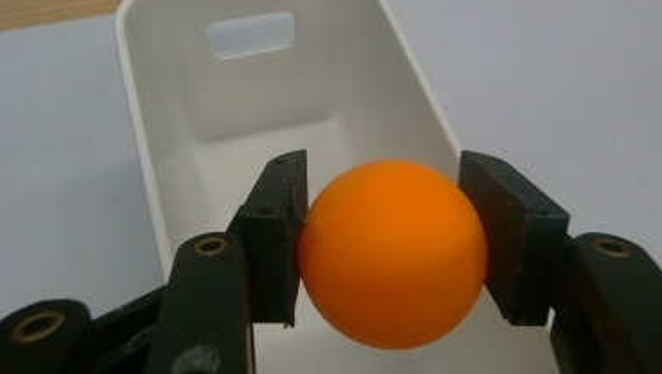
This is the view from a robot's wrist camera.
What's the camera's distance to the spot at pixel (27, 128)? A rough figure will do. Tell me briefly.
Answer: The depth of the spot at pixel (27, 128) is 0.23 m.
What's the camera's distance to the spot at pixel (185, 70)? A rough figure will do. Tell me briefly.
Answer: The depth of the spot at pixel (185, 70) is 0.18 m.
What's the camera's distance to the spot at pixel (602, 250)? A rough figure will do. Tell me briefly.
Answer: The depth of the spot at pixel (602, 250) is 0.07 m.
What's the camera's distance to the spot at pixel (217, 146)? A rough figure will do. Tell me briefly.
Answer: The depth of the spot at pixel (217, 146) is 0.23 m.
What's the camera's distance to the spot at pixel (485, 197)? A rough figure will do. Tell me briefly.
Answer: The depth of the spot at pixel (485, 197) is 0.09 m.
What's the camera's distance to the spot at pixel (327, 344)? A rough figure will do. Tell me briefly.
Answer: The depth of the spot at pixel (327, 344) is 0.20 m.
